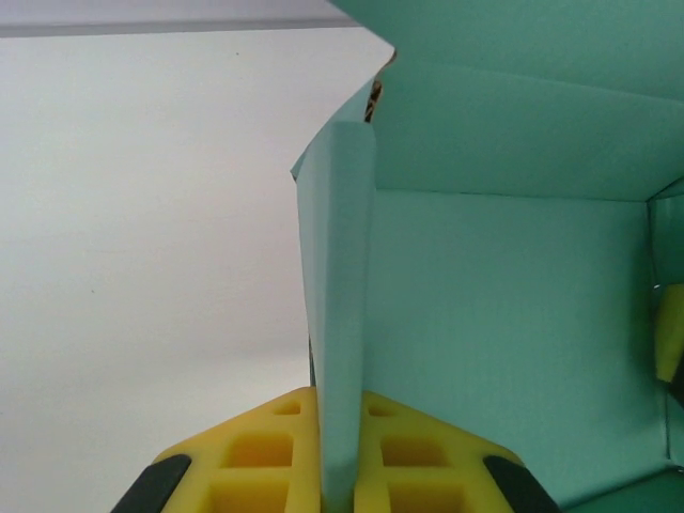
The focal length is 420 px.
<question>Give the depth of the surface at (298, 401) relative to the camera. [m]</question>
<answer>0.084</answer>
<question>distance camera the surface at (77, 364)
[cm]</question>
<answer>24.4</answer>
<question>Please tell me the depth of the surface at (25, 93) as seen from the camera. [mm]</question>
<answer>328</answer>
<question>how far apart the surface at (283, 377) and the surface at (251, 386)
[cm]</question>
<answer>1.9</answer>
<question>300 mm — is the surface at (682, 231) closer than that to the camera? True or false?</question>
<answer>True</answer>
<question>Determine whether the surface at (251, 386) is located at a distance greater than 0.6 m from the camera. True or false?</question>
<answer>False</answer>
